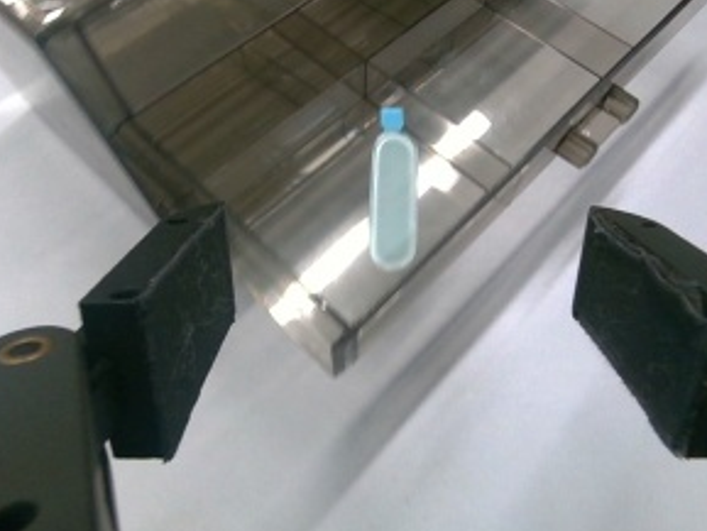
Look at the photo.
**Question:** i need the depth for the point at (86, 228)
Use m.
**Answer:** 0.219 meters.

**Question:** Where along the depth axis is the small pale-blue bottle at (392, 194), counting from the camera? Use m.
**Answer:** 0.215 meters.

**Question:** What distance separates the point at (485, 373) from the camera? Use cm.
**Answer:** 17.8 centimeters.

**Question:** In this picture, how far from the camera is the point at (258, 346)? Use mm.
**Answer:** 189 millimeters.

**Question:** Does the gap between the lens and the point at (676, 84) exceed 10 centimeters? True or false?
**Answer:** True.

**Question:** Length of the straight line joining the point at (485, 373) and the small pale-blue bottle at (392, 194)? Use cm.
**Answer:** 8.0 centimeters.

